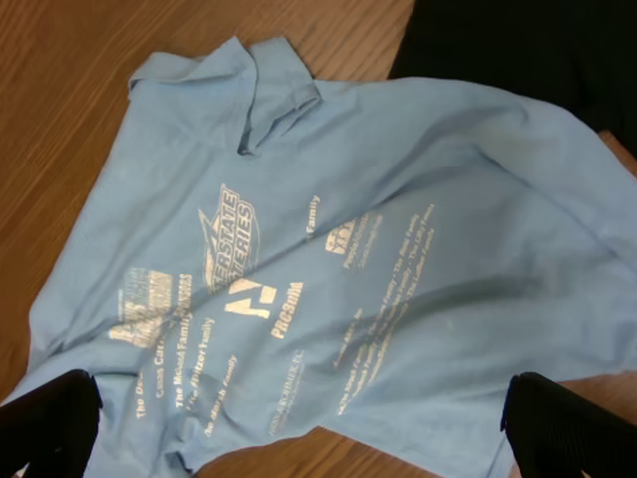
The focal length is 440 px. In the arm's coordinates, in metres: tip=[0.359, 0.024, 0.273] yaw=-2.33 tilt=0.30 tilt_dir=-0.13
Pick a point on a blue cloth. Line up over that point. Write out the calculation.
Blue cloth: pixel (356, 247)
Spot straight below the gripper: (363, 215)
Error right in the picture ≈ -0.005 m
Error up in the picture ≈ -0.028 m
Picture right, in the arm's axes = (cos(yaw), sin(yaw)) = (cos(-2.33), sin(-2.33)) = (-0.688, -0.725)
Picture up, in the arm's axes = (-sin(yaw), cos(yaw)) = (0.725, -0.688)
Move = error right · picture right + error up · picture up = -0.005 · (-0.688, -0.725) + (-0.028) · (0.725, -0.688) = (-0.017, 0.023) m
New position = tip + move = (0.359, 0.024) + (-0.017, 0.023) = (0.342, 0.047) m
Length of the move = √((-0.017)² + 0.023²) = 0.029 m
Lined up before moving (within 0.02 m)? 0.029 ≥ 0.02, so no
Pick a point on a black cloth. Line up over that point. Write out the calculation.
Black cloth: pixel (622, 57)
Spot straight below the gripper: (363, 215)
Error right in the picture ≈ 0.179 m
Error up in the picture ≈ 0.121 m
Picture right, in the arm's axes = (cos(yaw), sin(yaw)) = (cos(-2.33), sin(-2.33)) = (-0.688, -0.725)
Picture up, in the arm's axes = (-sin(yaw), cos(yaw)) = (0.725, -0.688)
Move = error right · picture right + error up · picture up = 0.179 · (-0.688, -0.725) + 0.121 · (0.725, -0.688) = (-0.035, -0.213) m
New position = tip + move = (0.359, 0.024) + (-0.035, -0.213) = (0.324, -0.189) m
Length of the move = √((-0.035)² + (-0.213)²) = 0.216 m
Lined up before moving (within 0.02 m)? 0.216 ≥ 0.02, so no
